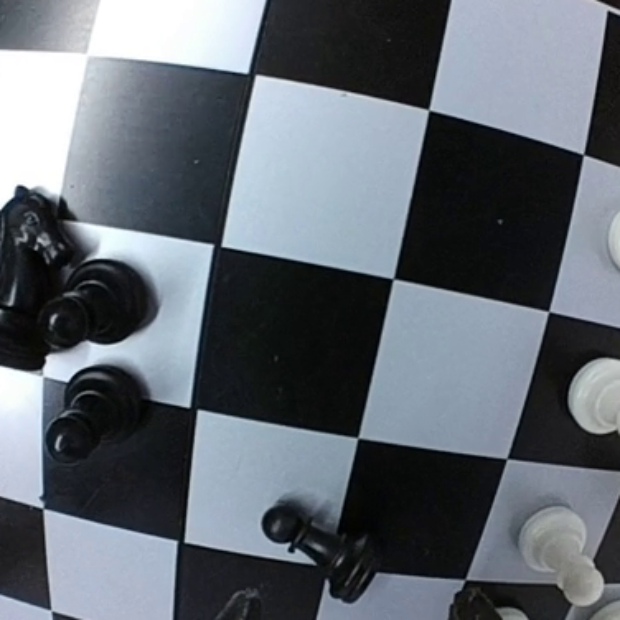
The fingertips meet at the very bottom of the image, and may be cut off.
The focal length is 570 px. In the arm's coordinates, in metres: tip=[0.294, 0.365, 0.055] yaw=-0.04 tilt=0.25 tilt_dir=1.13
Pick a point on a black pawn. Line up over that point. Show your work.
Black pawn: pixel (347, 559)
Going straight down, the gripper lands at: (352, 583)
Gap right in the image ≈ -0.001 m
Gap up in the image ≈ 0.004 m
Image right, in the arm's axes = (cos(yaw), sin(yaw)) = (cos(-0.04), sin(-0.04)) = (0.999, -0.040)
Image up, in the arm's axes = (-sin(yaw), cos(yaw)) = (0.040, 0.999)
Move = gap right · image right + gap up · image up = -0.001 · (0.999, -0.040) + 0.004 · (0.040, 0.999) = (-0.001, 0.004) m
Goal = tip + move = (0.294, 0.365) + (-0.001, 0.004) = (0.293, 0.369) m
Distance to move = √((-0.001)² + 0.004²) = 0.004 m
Lined up before the move (within 0.02 m)? 0.004 < 0.02, so yes
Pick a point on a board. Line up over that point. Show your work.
Board: pixel (361, 152)
Going straight down, the gripper lands at: (352, 583)
Gap right in the image ≈ 0.003 m
Gap up in the image ≈ 0.080 m
Image right, in the arm's axes = (cos(yaw), sin(yaw)) = (cos(-0.04), sin(-0.04)) = (0.999, -0.040)
Image up, in the arm's axes = (-sin(yaw), cos(yaw)) = (0.040, 0.999)
Move = gap right · image right + gap up · image up = 0.003 · (0.999, -0.040) + 0.080 · (0.040, 0.999) = (0.006, 0.080) m
Goal = tip + move = (0.294, 0.365) + (0.006, 0.080) = (0.300, 0.445) m
Distance to move = √(0.006² + 0.080²) = 0.080 m
Lined up before the move (within 0.02 m)? 0.080 ≥ 0.02, so no
